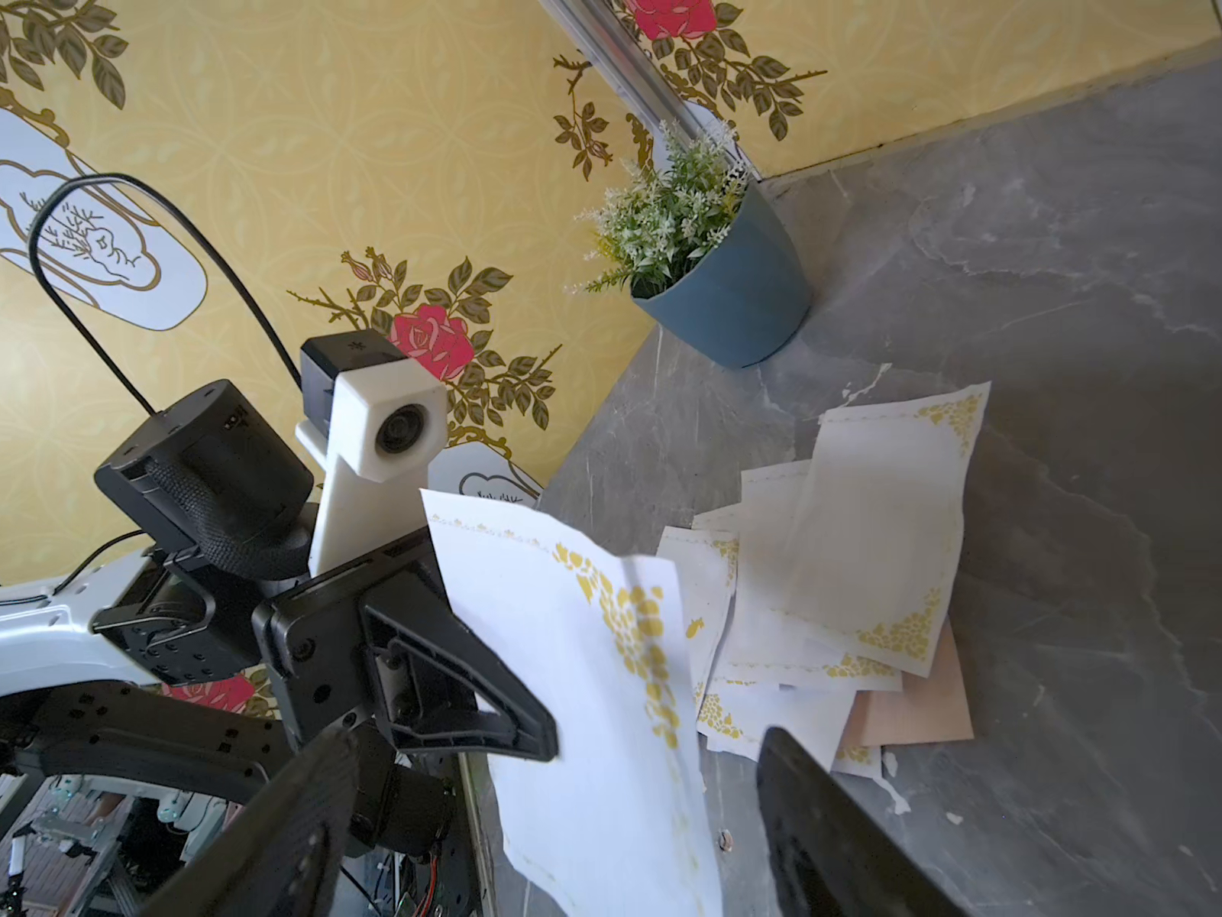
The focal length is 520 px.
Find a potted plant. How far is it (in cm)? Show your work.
Position in the image: (695, 243)
Opposite edges: (609, 190), (809, 302)
Apparent span = sqrt((809 - 609)^2 + (302 - 190)^2) = 229 px
Actual span: about 19.9 cm
Depth = focal length * actual span / apparent span = 520 * 19.9 / 229 = 45.2 cm
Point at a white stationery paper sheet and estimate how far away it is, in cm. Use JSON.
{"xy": [578, 613], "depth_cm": 12.8}
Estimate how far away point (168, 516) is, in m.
0.20
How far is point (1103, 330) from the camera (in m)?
0.28
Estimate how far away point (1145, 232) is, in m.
0.29
